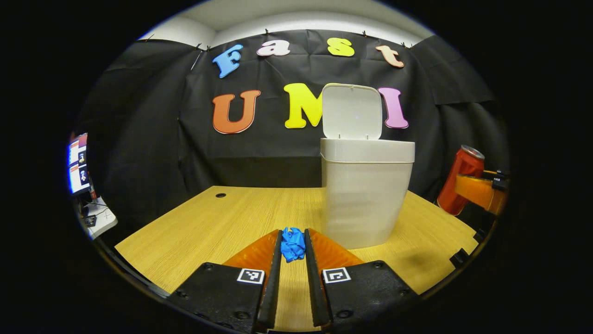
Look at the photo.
What's the straight distance from the point at 287,74 over to the point at 319,249? (Unit: cm)
88.3 centimetres.
What's the straight distance from the point at 386,231 over to the point at 337,169? (Unit: cm)
20.6 centimetres.
What's the straight distance from the point at 253,76 over to the point at 250,185? (Unit: cm)
71.1 centimetres.
What's the z-distance of the point at 253,76 from the camera? (Unit: cm)
66.1 centimetres.
depth of the point at 287,74
(Unit: cm)
66.0 centimetres.
